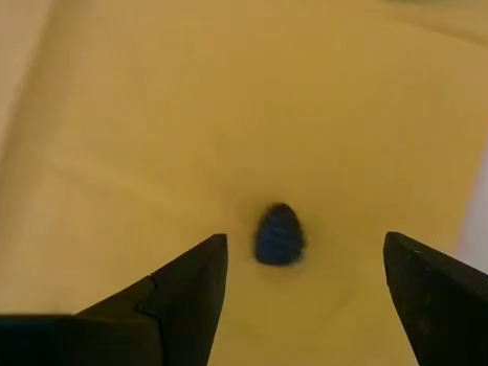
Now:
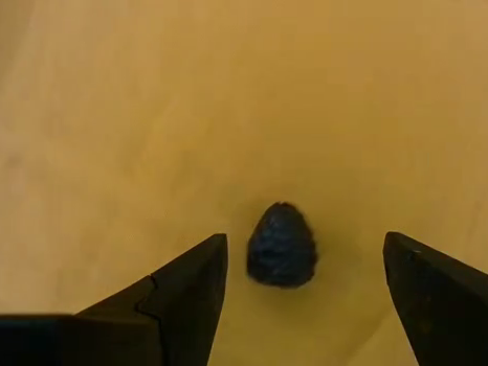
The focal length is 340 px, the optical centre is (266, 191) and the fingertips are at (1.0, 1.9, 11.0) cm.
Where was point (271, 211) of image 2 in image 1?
[269, 209]
